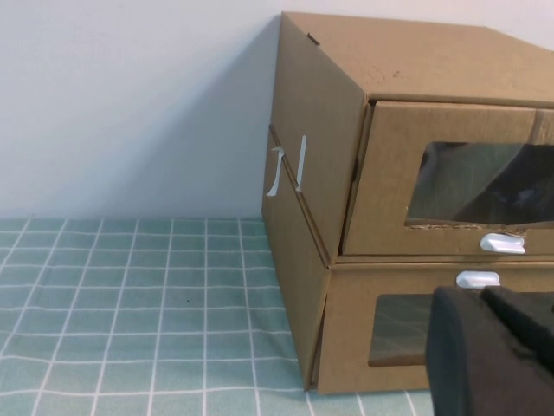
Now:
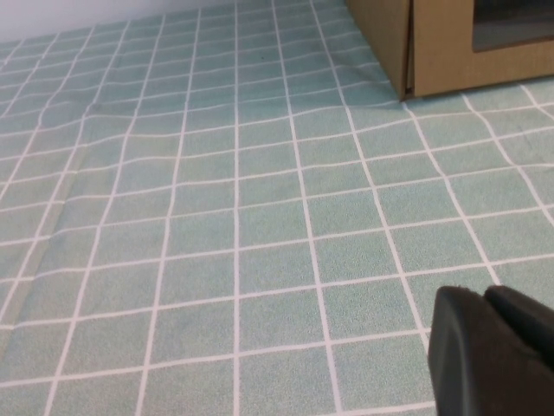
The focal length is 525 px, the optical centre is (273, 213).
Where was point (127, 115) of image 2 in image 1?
[45, 358]
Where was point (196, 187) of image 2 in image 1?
out of view
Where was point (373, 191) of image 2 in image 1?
out of view
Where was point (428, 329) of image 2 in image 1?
out of view
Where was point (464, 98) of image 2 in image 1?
[358, 399]
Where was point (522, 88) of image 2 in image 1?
[406, 397]
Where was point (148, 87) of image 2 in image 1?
[71, 319]
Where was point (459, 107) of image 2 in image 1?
[353, 410]
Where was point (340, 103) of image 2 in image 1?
[252, 383]
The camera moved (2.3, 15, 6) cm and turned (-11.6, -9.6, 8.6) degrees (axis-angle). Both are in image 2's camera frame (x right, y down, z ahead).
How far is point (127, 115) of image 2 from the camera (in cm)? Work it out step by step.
Match in image 1: (45, 358)
Lens distortion: small
Without the rotation = (45, 358) rotated by (11.6, 9.6, -8.6) degrees = (164, 267)
Disparity in y = 267 - 115 = 152 px
Pixels from centre = 267 - 213 = 54 px
Depth = (focal length × move down - pixels from centre × move ahead) / disparity = (525 × 15 - 54 × 6) / 152 = (7875 - 324) / 152 = 7551 / 152 = 49.7 cm
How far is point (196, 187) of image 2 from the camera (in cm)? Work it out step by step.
Match in image 1: out of view, so can't triangulate
Depth by eye ≈ 40.1 cm
